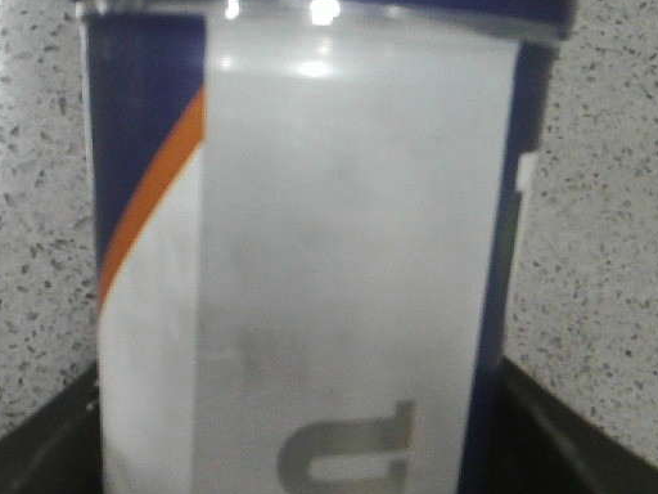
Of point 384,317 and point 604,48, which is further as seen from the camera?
point 604,48

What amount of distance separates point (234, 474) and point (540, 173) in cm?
15.2

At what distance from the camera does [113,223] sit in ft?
0.246

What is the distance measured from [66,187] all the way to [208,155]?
0.328 feet

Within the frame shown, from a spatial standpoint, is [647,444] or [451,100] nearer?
[451,100]

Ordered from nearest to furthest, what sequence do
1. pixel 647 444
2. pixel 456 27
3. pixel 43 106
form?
pixel 456 27, pixel 43 106, pixel 647 444

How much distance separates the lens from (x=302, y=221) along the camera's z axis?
0.069 m

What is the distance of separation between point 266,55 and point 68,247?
0.110 meters

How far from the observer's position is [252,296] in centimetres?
7.1

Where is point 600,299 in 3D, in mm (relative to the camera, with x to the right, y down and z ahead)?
(89, 17, 214)

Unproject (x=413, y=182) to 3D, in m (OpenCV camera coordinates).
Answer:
(0.009, -0.007, 0.071)

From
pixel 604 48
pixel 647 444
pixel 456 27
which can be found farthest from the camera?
pixel 647 444

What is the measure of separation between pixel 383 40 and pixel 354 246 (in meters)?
0.022

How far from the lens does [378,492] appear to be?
0.081 meters

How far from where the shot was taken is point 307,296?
7.2 centimetres

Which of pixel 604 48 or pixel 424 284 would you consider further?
pixel 604 48

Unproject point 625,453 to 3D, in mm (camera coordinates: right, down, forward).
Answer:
(35, 24, 78)

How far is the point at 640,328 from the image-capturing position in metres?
0.222

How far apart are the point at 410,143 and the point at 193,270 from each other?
2.8 cm

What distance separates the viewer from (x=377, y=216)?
71 millimetres

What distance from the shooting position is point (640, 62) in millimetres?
205

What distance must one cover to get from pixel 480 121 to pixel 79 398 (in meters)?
0.062

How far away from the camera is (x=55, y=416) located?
79 millimetres
